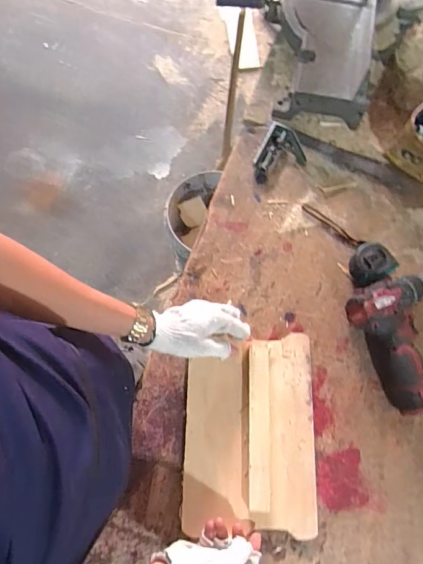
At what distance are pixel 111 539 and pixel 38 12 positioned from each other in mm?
1991

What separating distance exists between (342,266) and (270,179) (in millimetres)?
194

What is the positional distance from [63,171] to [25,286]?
1225 mm

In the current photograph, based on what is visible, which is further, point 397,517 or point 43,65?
point 43,65

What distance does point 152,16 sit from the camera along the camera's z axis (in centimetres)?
172.3

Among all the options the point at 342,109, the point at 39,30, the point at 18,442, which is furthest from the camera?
the point at 39,30

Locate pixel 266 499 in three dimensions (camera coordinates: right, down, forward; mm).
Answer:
(74, 296, 519)

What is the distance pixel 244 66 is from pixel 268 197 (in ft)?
4.00

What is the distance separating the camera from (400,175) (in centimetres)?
70.7

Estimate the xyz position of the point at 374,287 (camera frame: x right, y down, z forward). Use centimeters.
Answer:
(24.2, 1.1, 59.8)

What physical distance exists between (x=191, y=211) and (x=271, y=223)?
1.982ft

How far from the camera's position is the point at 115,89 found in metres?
1.66

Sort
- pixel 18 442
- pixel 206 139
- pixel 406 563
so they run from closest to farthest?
pixel 18 442
pixel 406 563
pixel 206 139

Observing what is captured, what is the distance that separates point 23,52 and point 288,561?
6.442 ft

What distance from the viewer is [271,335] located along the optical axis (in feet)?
2.02

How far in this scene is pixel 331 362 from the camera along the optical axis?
0.61 meters

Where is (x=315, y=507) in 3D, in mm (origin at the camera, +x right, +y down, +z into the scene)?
(145, 315, 536)

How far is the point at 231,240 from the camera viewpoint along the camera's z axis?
676 millimetres

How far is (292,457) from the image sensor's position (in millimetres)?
550

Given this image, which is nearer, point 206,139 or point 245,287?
point 245,287

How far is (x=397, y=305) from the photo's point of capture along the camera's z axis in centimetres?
59.8

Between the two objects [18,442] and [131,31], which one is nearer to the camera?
[18,442]

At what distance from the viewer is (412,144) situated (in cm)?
66.5
